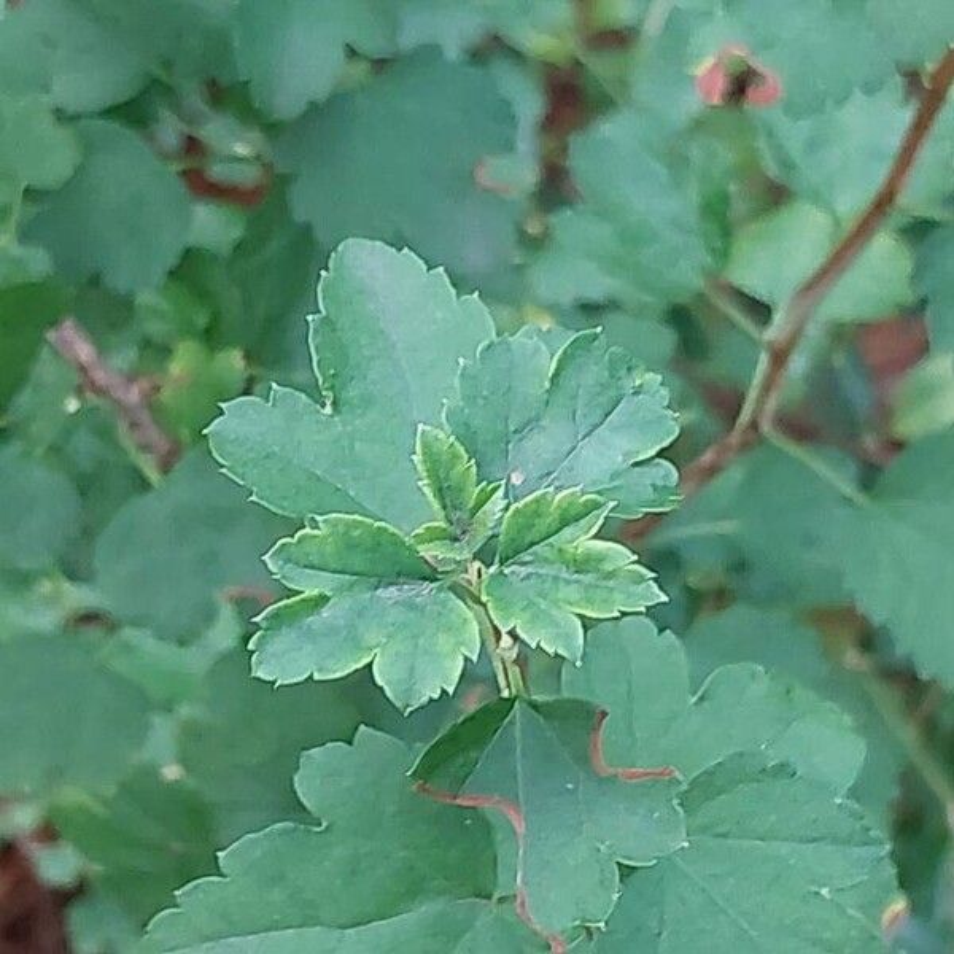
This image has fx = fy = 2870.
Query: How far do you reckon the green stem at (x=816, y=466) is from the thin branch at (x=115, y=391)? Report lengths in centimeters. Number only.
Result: 8.7
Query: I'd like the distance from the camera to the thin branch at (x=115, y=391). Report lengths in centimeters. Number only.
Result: 35.5
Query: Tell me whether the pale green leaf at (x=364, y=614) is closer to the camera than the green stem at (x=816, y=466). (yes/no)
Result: yes
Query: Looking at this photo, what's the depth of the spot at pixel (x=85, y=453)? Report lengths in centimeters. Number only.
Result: 36.0
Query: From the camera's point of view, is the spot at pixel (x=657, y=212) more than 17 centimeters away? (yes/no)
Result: yes
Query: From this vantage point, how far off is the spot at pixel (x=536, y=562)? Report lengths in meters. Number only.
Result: 0.234
